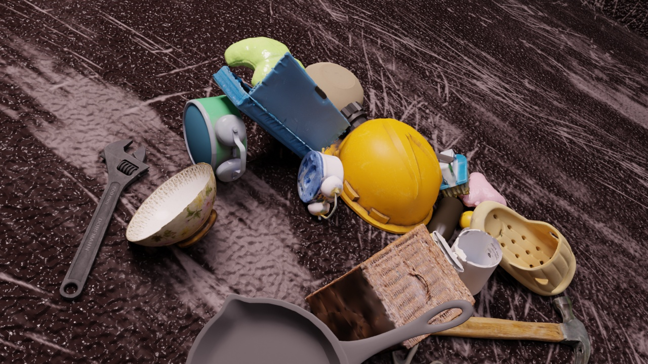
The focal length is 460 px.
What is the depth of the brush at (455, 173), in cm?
92.3
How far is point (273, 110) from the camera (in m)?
0.715
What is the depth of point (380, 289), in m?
0.551
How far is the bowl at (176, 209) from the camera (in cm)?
64.7
